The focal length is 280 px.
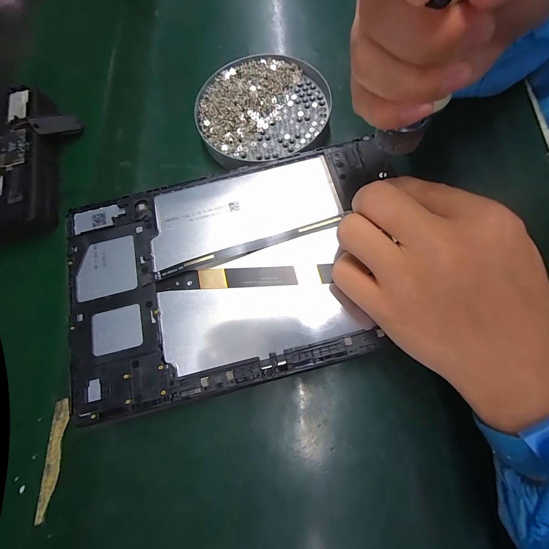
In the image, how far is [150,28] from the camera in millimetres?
299

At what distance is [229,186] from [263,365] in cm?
12.9

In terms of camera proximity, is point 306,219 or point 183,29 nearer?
point 306,219

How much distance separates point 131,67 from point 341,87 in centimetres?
20.6

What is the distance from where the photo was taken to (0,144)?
237 millimetres

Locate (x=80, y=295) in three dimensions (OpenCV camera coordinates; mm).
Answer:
(-130, 14, 186)

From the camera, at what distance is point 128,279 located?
0.19 metres

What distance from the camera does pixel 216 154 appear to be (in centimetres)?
22.9

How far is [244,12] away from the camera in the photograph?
0.30m

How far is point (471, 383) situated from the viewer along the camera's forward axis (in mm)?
132

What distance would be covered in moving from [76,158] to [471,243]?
0.33 metres

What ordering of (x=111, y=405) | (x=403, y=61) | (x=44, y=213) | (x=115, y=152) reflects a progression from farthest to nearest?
(x=115, y=152) → (x=44, y=213) → (x=111, y=405) → (x=403, y=61)

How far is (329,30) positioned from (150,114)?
0.644 ft

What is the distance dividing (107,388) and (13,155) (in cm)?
21.6

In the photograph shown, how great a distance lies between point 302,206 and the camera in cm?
20.0

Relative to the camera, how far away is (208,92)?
0.24 m

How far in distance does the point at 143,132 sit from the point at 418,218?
9.98 inches

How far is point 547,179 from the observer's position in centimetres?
21.7

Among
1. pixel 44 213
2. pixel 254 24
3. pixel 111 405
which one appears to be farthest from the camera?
pixel 254 24

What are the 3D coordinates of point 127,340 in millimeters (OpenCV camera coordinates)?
(-93, 42, 176)

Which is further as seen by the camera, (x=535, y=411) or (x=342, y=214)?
(x=342, y=214)

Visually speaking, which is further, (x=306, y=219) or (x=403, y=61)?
(x=306, y=219)

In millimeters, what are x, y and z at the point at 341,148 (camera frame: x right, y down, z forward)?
(50, -94, 206)
